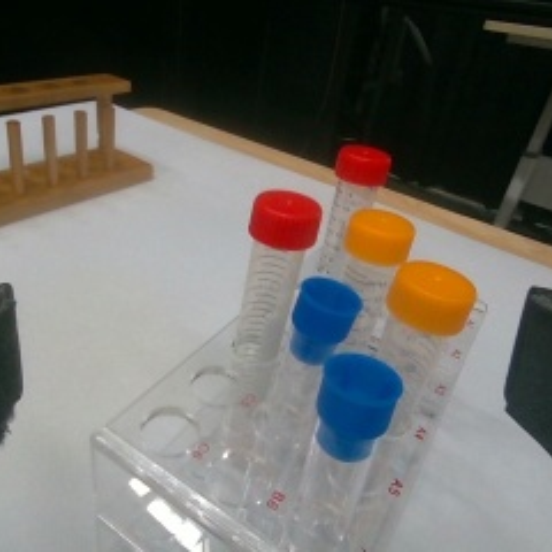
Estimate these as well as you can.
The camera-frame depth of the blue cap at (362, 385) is 10 cm.
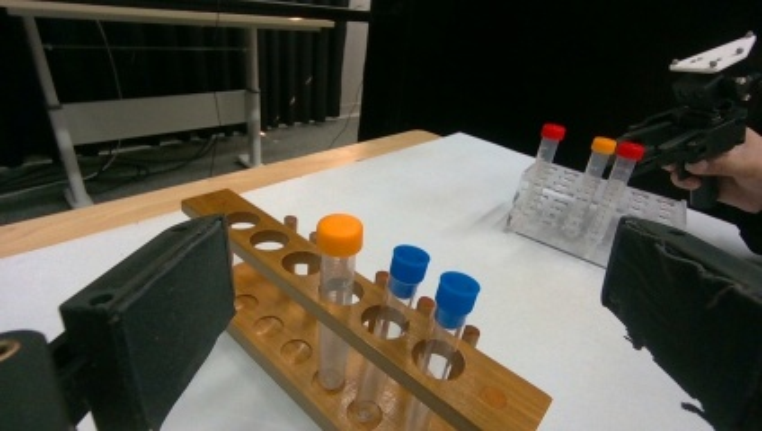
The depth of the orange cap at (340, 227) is 18 cm.
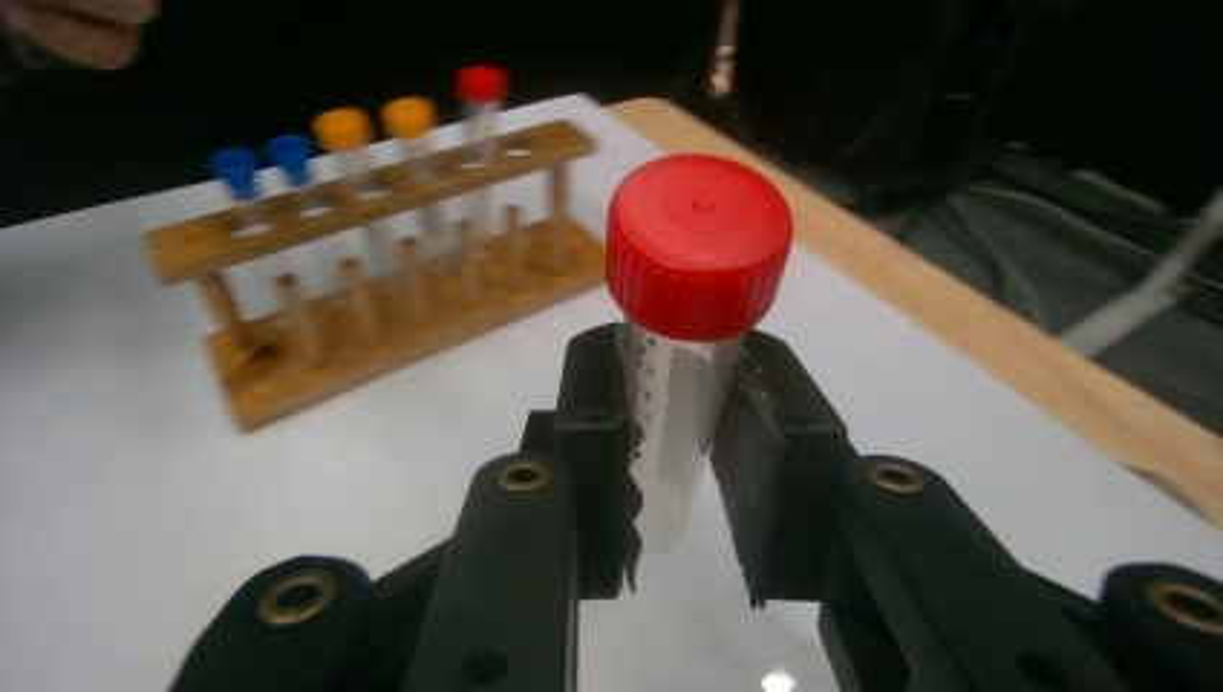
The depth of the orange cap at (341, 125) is 30 cm.
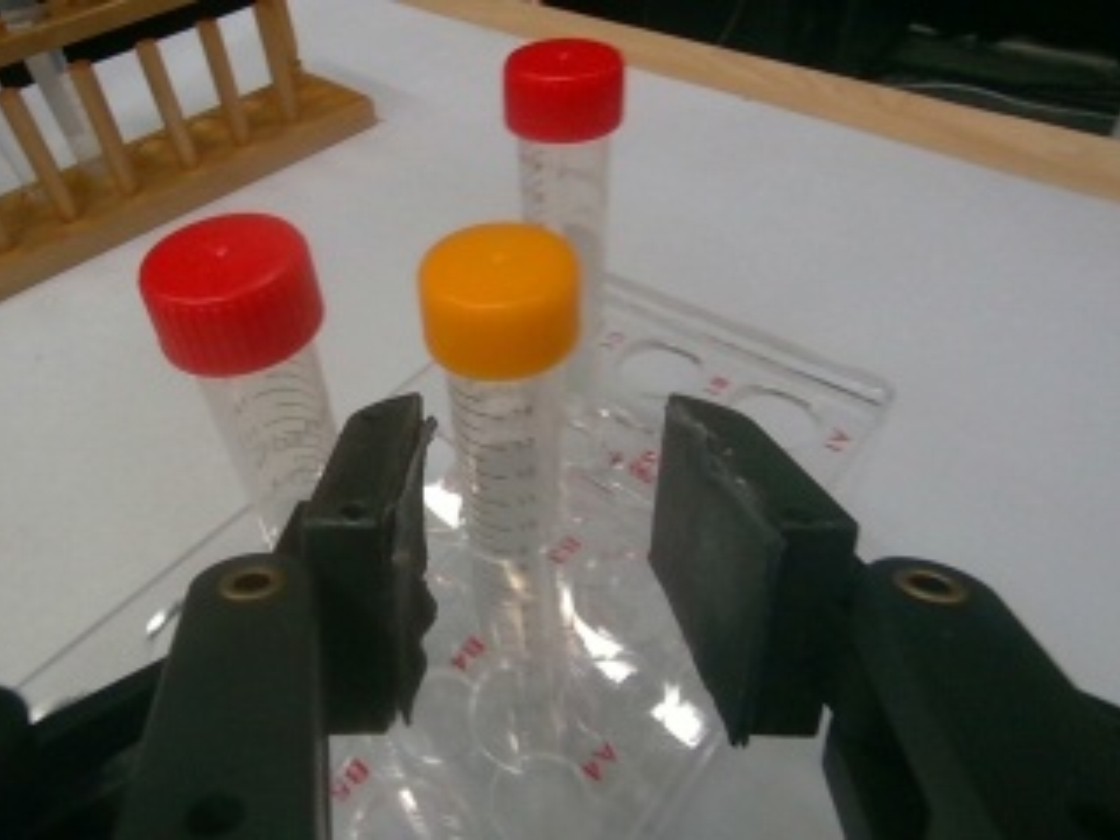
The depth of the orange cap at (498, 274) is 9 cm.
